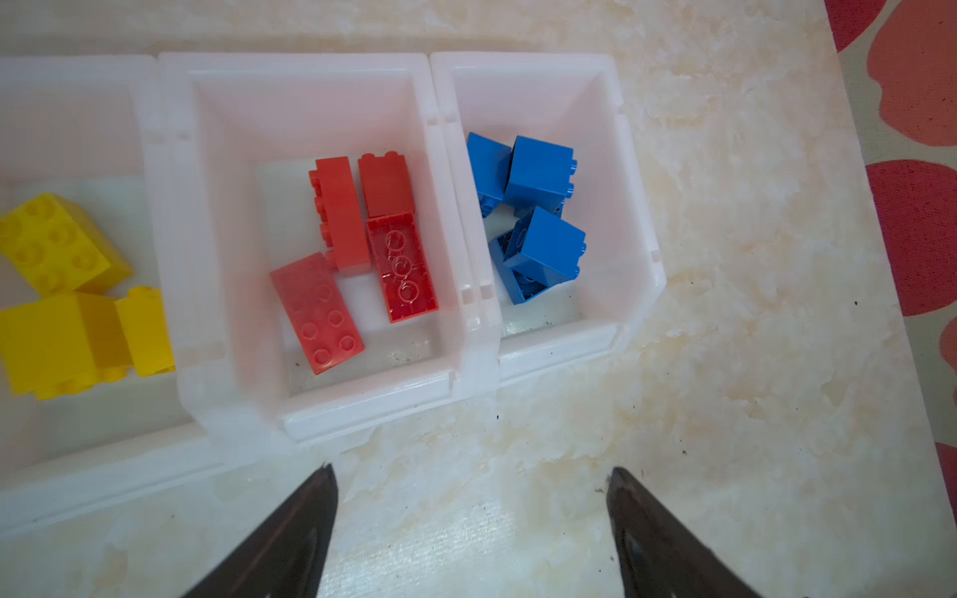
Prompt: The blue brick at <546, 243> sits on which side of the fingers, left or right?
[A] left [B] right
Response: B

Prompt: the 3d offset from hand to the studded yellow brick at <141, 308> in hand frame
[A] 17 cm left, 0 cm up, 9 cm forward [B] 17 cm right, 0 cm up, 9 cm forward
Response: A

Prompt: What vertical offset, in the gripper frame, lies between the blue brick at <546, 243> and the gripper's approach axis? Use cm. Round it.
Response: 2 cm up

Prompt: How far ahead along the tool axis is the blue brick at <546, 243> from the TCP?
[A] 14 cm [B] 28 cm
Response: A

